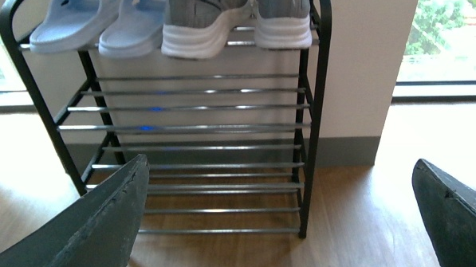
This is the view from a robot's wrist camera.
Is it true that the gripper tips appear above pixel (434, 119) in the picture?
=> No.
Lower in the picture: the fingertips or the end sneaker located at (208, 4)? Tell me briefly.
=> In the picture, the fingertips appear lower than the end sneaker located at (208, 4).
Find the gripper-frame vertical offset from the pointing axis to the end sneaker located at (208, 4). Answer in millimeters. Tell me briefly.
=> It's 36 millimeters down.
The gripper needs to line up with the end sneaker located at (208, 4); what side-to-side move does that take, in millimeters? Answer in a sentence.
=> I need to move sideways to line up with the end sneaker located at (208, 4), and the move is 71 millimeters left.
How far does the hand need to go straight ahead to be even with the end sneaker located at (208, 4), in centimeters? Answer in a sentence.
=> The forward distance from the fingertips along the gripper's axis to the end sneaker located at (208, 4) is 34.8 centimeters.
